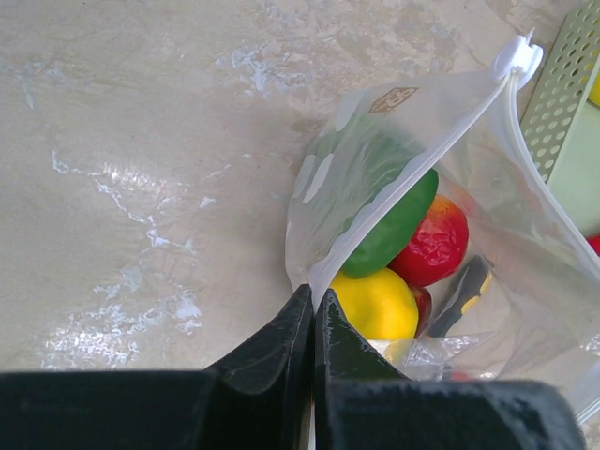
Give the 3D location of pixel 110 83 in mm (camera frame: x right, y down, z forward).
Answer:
(-144, -108, 323)

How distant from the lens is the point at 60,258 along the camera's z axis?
0.320 m

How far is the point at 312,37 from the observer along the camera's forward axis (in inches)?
14.15

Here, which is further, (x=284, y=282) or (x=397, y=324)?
(x=284, y=282)

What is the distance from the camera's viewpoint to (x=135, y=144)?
32.9cm

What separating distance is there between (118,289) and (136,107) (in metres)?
0.143

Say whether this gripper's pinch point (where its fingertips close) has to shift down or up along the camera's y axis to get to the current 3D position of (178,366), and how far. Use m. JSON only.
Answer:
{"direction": "down", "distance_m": 0.091}

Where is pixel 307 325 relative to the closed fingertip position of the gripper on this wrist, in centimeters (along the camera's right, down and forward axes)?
(-0.5, 0.1, -4.2)

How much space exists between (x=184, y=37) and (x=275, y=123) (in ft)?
0.319

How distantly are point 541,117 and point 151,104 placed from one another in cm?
36.7

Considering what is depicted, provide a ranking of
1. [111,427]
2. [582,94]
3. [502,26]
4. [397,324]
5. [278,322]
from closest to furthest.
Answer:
[111,427] → [278,322] → [397,324] → [582,94] → [502,26]

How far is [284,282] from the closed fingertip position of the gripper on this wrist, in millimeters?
216

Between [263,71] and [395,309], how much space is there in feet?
0.748

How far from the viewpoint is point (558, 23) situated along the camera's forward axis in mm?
426

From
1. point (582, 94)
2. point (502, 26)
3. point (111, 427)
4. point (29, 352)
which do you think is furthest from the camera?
point (502, 26)

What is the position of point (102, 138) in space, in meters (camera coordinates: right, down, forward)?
(-0.150, -0.066, 0.323)

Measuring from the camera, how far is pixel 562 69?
1.286 ft

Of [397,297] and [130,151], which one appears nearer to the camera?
[397,297]

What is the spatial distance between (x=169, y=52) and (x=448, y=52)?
10.33 inches

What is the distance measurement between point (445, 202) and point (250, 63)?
202 millimetres

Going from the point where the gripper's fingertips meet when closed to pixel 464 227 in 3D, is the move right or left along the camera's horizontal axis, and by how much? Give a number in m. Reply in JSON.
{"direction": "right", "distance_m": 0.105}

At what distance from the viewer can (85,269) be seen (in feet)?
1.063

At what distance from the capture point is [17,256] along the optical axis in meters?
0.313

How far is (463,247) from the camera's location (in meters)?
0.271

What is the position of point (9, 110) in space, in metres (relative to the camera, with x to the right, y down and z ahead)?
(-0.207, -0.082, 0.308)

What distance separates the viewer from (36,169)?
0.314 metres
